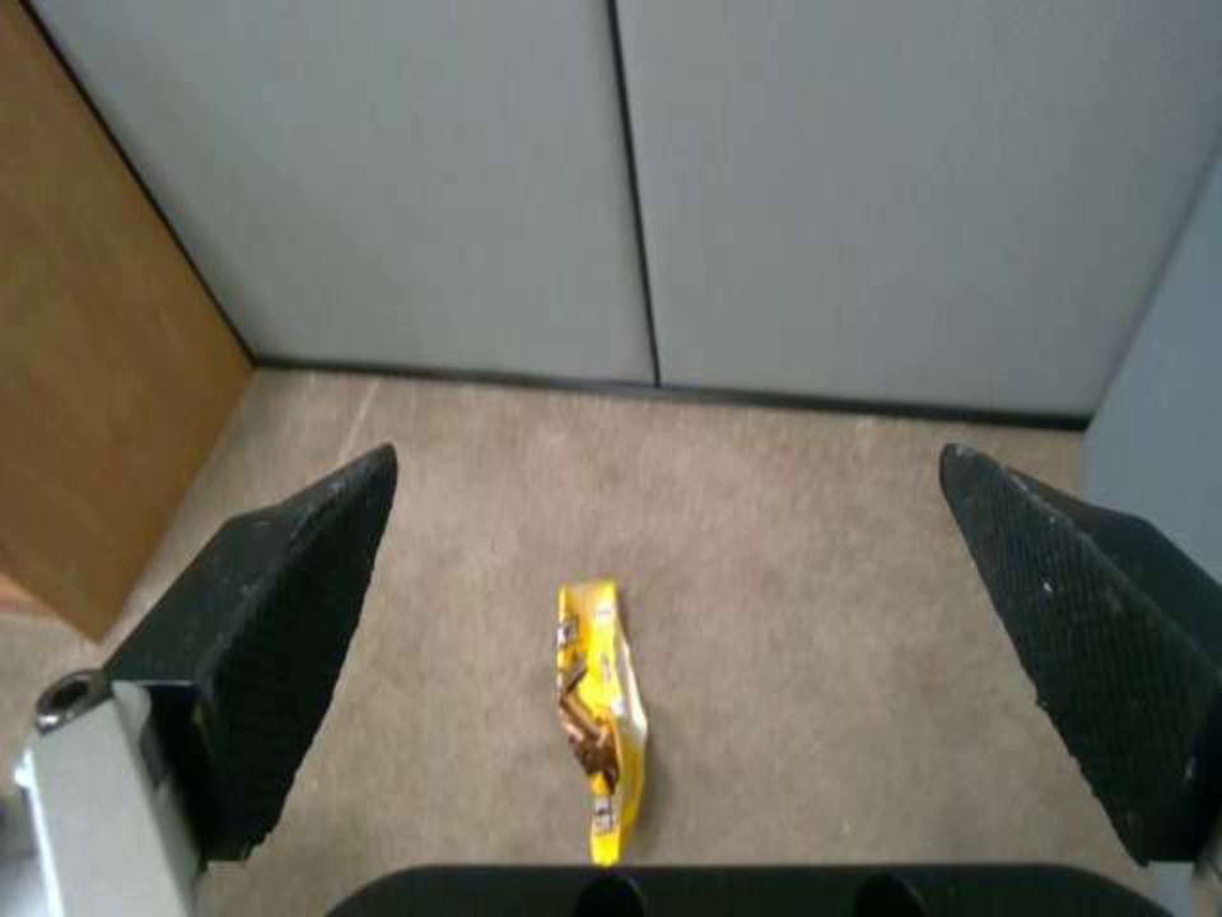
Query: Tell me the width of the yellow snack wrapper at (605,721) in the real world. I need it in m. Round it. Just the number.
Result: 0.07
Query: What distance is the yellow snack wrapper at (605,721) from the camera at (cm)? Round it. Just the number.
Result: 52
